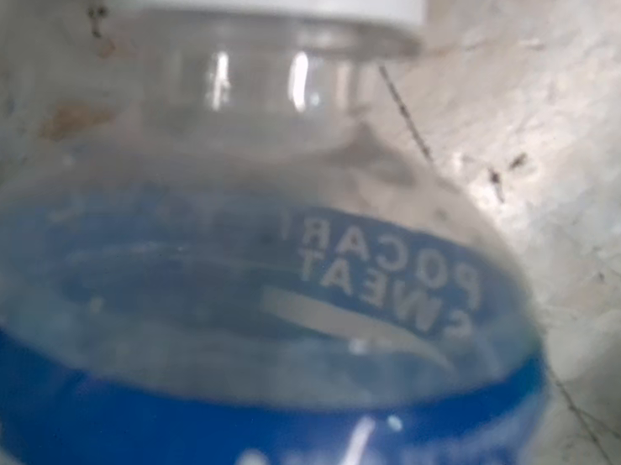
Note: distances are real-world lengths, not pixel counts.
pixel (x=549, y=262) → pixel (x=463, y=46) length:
3.9 cm.
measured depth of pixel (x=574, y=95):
10.0 cm.
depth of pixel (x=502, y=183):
10.3 cm.
